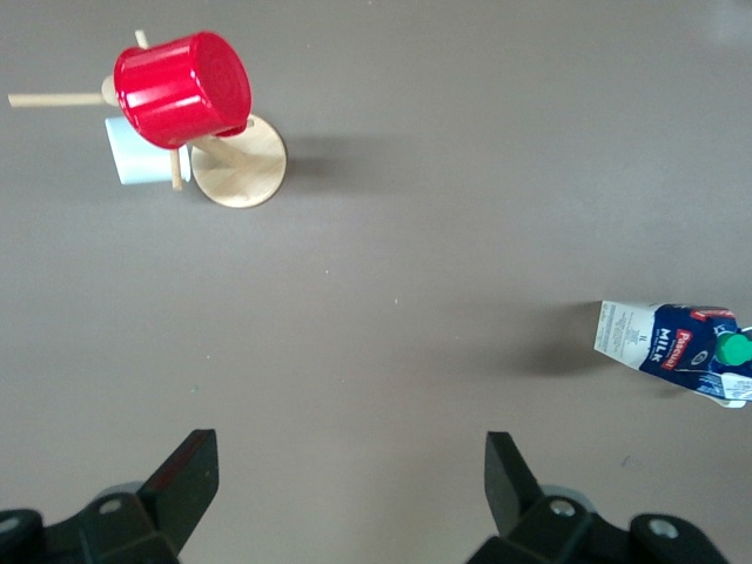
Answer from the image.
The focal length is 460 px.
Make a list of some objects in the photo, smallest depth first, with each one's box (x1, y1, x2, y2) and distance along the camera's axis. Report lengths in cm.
1. red mug: [113, 31, 251, 149]; 30.9 cm
2. light blue cup: [105, 116, 192, 184]; 44.5 cm
3. blue milk carton: [595, 301, 752, 408]; 44.8 cm

